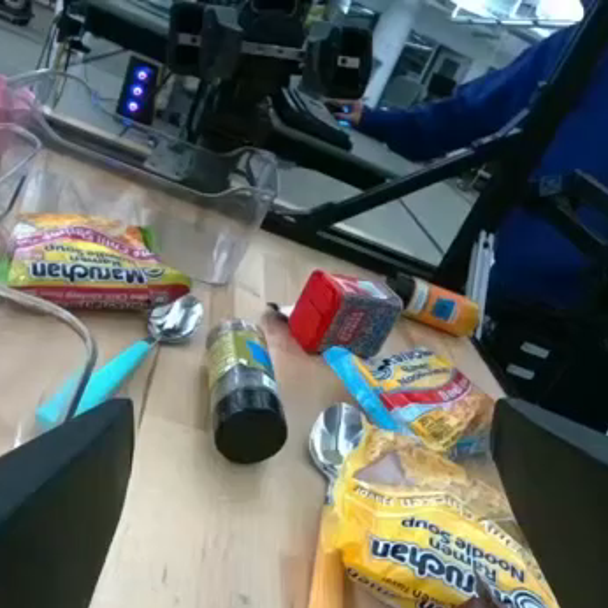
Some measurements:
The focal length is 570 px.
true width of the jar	0.041m
